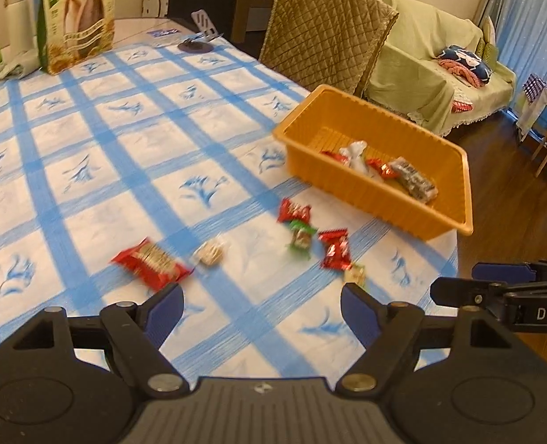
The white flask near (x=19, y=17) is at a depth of 500 mm.
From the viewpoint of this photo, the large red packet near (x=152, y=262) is 274 mm away.
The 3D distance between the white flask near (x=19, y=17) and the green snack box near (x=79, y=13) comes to 238 mm.
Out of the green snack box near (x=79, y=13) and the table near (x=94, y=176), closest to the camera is the table.
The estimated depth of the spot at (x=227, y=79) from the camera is 593 mm.
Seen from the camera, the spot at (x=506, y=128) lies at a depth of 3003 mm.
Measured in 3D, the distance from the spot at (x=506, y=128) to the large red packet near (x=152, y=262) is 4063 mm.
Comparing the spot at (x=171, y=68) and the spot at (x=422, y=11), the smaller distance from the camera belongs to the spot at (x=171, y=68).
